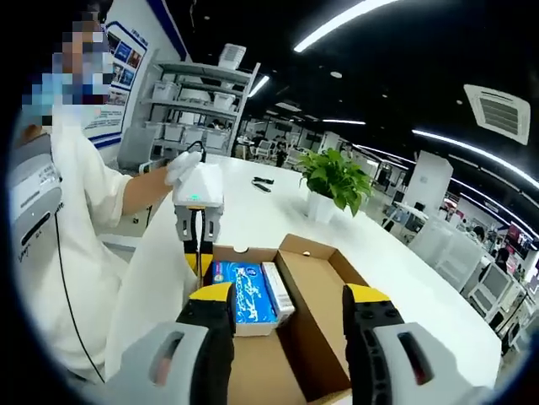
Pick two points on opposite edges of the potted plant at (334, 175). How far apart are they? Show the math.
Physical span ≈ 24.6 cm
Edges: (330, 148), (340, 208)
Span in pixels = sqrt((340 - 330)^2 + (208 - 148)^2) = 61 px
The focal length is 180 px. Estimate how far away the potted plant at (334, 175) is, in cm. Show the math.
Depth = focal length * physical span / span in pixels = 180 * 24.6 / 61 = 72.6 cm
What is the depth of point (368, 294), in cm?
8.9
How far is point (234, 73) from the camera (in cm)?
167.1
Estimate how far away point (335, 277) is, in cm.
36.2
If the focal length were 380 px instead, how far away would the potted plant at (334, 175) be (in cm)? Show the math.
Depth = focal length * physical span / span in pixels = 380 * 24.6 / 61 = 153.2 cm
